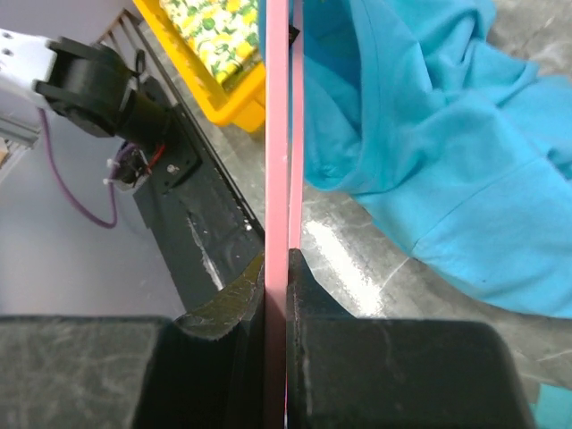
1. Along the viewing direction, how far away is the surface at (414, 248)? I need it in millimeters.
234 millimeters
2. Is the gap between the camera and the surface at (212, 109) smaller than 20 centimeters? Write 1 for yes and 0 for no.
0
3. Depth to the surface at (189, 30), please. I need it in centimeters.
47.8 centimeters
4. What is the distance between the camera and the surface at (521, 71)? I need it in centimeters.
23.6 centimeters
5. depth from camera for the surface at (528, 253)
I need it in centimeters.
20.4 centimeters
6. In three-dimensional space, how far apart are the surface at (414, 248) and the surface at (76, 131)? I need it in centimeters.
61.3 centimeters
